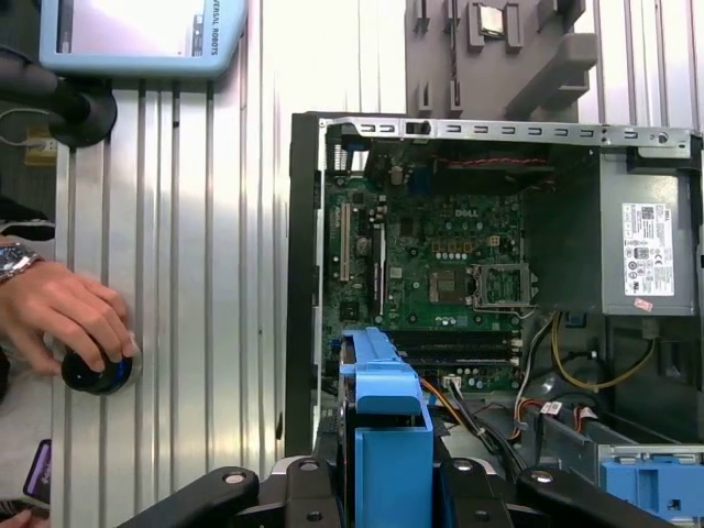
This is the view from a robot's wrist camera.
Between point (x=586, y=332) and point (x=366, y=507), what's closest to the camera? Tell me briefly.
It looks like point (x=366, y=507) is nearer.
